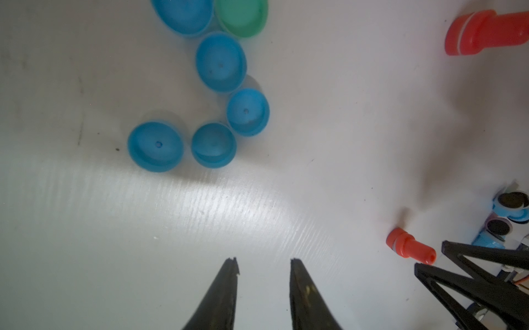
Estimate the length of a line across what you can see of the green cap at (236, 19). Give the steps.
Physical size ≈ 2.5 cm
Endpoints: (218, 19), (267, 19)
Size in pixels = 267 − 218 = 49 px
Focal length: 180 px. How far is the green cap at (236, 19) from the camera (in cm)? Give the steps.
Distance from the camera = focal length × physical size ÷ size in pixels = 180 × 2.5 ÷ 49 = 9.2 cm
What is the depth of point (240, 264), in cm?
15.6
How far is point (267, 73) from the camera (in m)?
0.11
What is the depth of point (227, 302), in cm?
7.3
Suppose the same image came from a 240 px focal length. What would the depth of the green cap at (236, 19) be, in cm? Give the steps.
Distance from the camera = focal length × physical size ÷ size in pixels = 240 × 2.5 ÷ 49 = 12.2 cm
